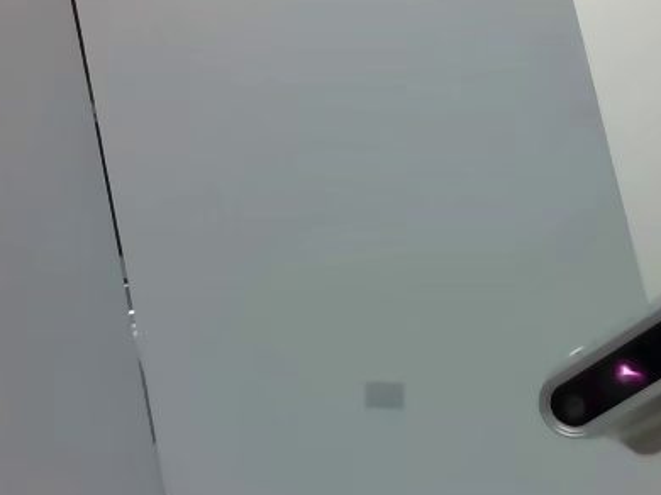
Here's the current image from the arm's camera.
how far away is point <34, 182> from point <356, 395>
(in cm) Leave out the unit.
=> 29.6
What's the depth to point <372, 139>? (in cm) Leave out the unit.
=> 81.5
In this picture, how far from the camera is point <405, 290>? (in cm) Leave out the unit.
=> 78.9
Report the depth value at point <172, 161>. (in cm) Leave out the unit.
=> 86.4
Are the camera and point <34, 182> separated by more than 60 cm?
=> yes
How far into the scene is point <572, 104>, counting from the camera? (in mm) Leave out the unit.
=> 773
